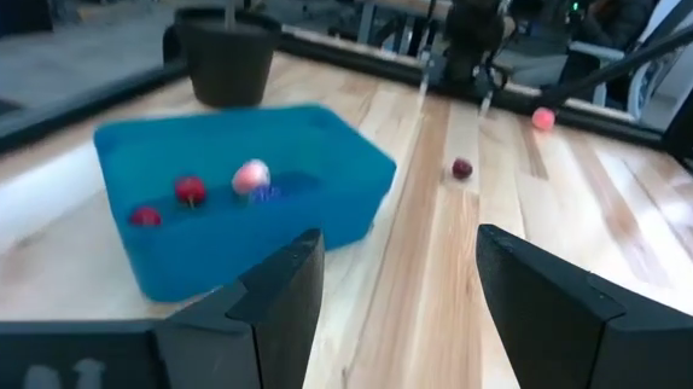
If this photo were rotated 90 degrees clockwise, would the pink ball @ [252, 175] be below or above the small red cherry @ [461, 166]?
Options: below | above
above

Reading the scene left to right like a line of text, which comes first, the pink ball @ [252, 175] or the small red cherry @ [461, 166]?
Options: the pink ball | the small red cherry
the pink ball

